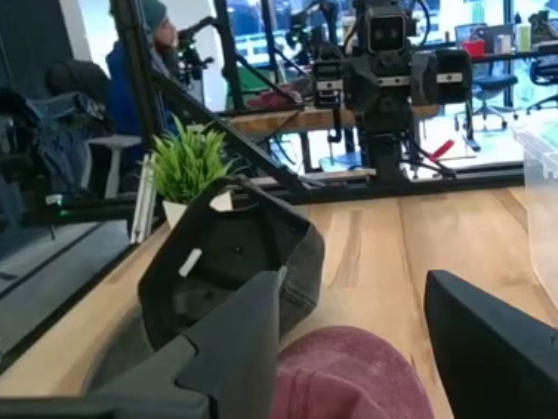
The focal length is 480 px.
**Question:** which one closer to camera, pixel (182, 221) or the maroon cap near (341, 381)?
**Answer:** the maroon cap near (341, 381)

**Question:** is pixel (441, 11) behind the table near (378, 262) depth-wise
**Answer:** yes

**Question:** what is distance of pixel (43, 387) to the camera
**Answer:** 419 mm

